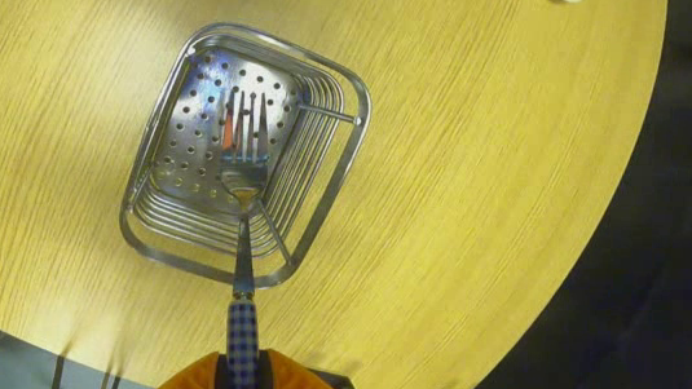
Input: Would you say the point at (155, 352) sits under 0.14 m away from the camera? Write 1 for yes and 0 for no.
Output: 0
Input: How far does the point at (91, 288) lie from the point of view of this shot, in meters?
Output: The depth is 0.245 m.
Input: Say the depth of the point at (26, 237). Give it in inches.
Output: 8.7 in or so.
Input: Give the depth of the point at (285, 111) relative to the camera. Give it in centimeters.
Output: Approximately 25.2 cm.
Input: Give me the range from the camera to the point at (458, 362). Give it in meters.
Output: Depth: 0.376 m.
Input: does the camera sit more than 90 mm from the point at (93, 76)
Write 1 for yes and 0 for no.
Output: 1
